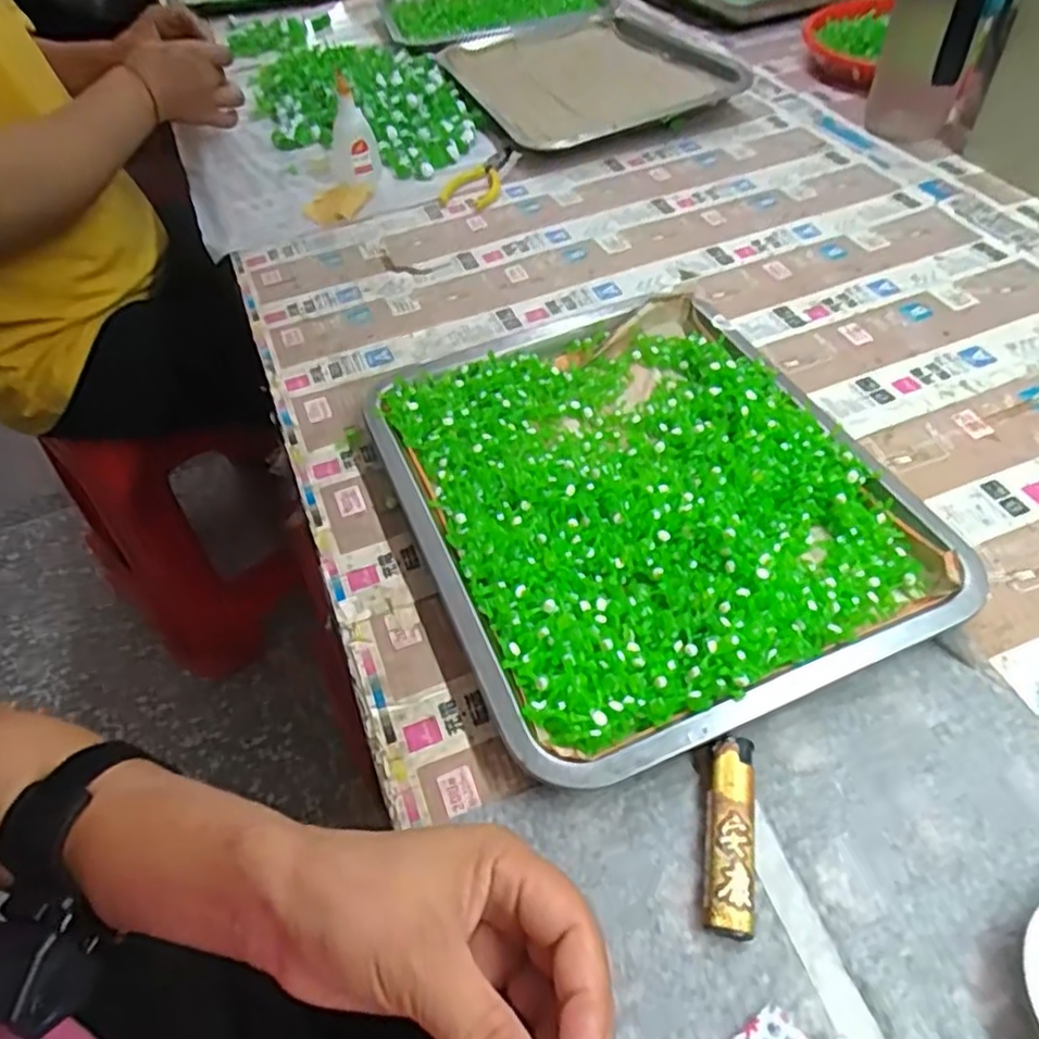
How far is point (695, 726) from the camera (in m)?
0.43
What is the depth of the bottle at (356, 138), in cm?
79.0
